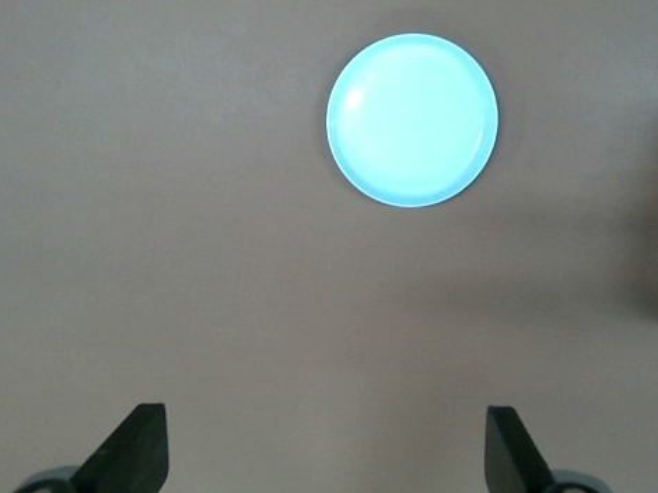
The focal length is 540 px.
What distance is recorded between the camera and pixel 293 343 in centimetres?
66.8

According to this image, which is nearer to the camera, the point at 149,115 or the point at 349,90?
the point at 349,90

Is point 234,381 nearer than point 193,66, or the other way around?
point 193,66

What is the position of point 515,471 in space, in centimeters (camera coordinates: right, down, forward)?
(4.2, 5.0, 11.9)

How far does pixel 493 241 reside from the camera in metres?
0.62

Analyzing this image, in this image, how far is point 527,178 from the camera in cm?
59.7

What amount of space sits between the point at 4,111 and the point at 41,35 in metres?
0.10

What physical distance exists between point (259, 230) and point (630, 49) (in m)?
0.46

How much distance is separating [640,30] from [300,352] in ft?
1.73

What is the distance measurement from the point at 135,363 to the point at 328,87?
415 millimetres

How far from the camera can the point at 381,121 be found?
597 mm

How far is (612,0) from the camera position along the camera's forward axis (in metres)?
0.55

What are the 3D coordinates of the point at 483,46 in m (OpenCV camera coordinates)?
(0.169, -0.217, 0.575)

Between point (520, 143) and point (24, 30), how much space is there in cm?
57.8

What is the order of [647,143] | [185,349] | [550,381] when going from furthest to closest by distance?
[185,349], [550,381], [647,143]

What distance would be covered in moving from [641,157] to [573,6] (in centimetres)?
18.2

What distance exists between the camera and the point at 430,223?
620 mm

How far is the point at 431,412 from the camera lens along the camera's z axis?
665 mm

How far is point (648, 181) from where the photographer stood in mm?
582

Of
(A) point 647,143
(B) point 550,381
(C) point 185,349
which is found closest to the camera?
(A) point 647,143

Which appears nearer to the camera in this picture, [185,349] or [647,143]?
[647,143]

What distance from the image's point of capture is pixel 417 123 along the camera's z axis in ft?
1.95

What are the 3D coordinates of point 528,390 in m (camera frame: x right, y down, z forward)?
(0.241, 0.173, 0.645)
